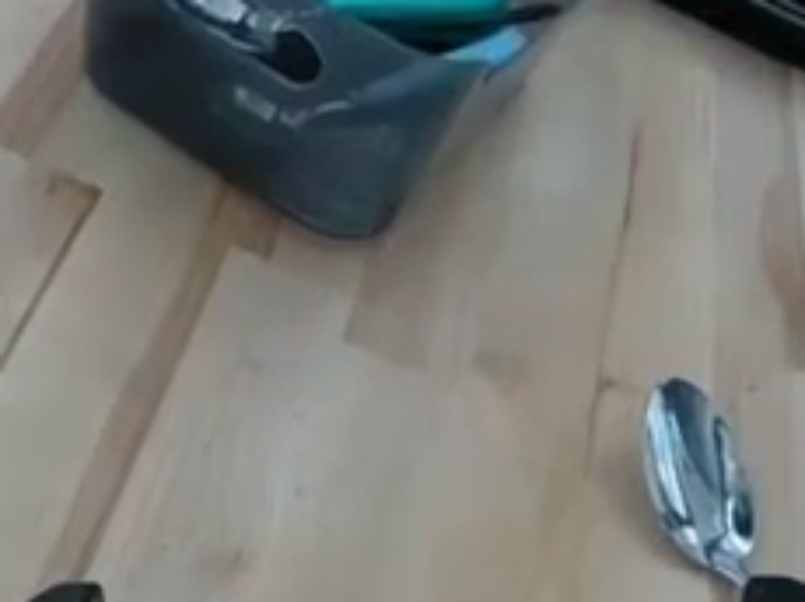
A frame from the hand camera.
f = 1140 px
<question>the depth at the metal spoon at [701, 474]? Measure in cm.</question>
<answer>36.2 centimeters.</answer>
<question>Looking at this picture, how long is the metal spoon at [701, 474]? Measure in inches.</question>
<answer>2.6 inches.</answer>
